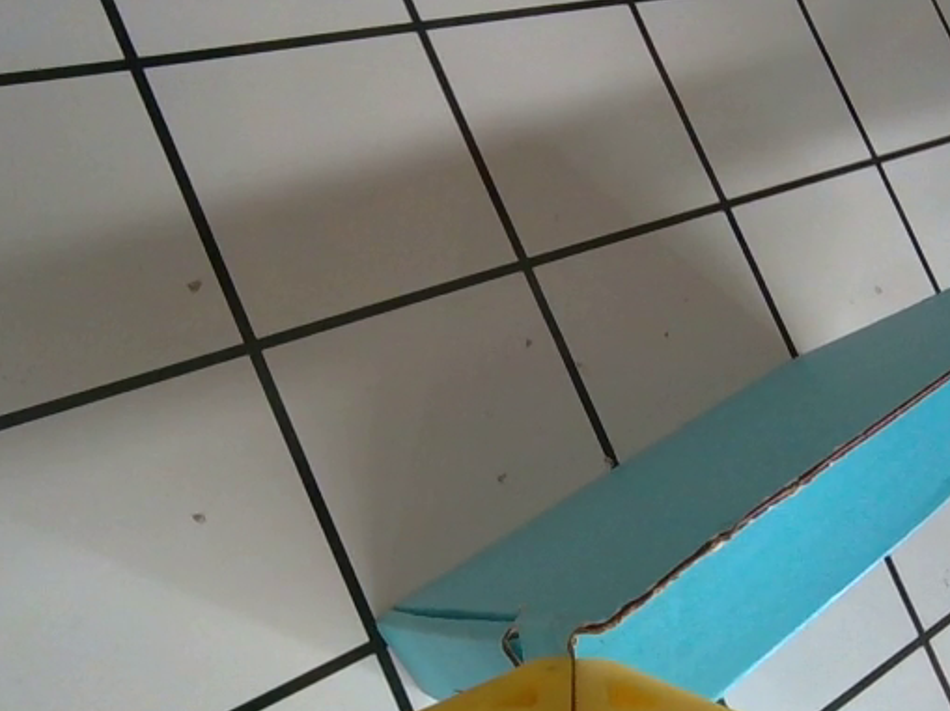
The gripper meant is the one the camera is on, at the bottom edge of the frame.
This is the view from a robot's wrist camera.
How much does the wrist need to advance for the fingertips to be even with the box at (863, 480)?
5.1 centimeters
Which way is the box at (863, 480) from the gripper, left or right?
Right
